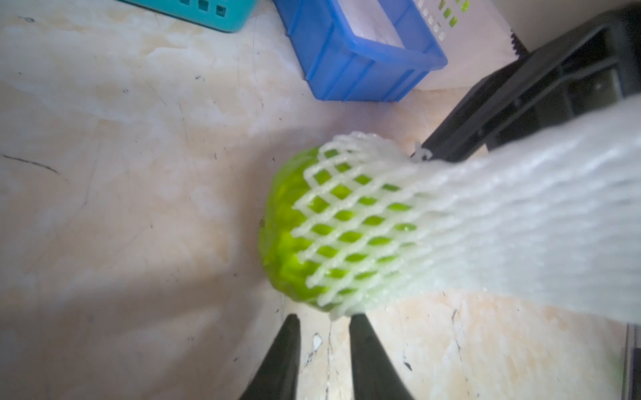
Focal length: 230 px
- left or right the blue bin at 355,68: Right
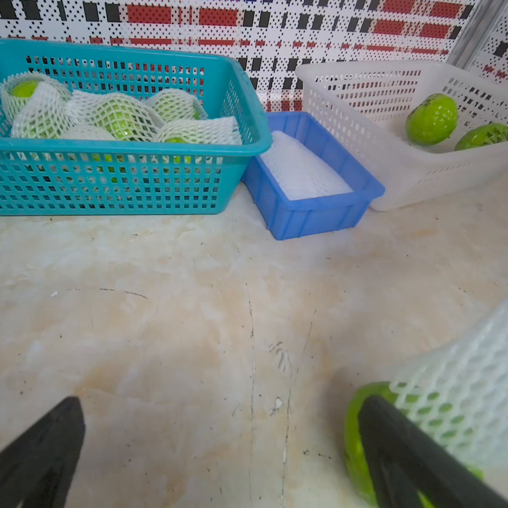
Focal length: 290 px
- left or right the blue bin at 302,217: Right
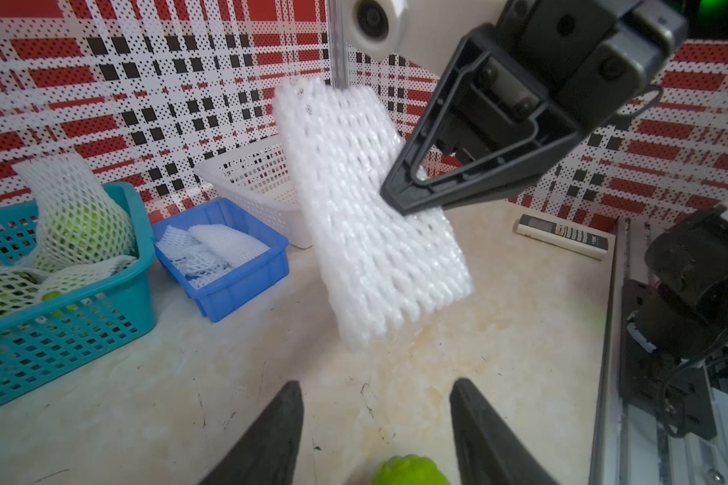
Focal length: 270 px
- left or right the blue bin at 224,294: Left
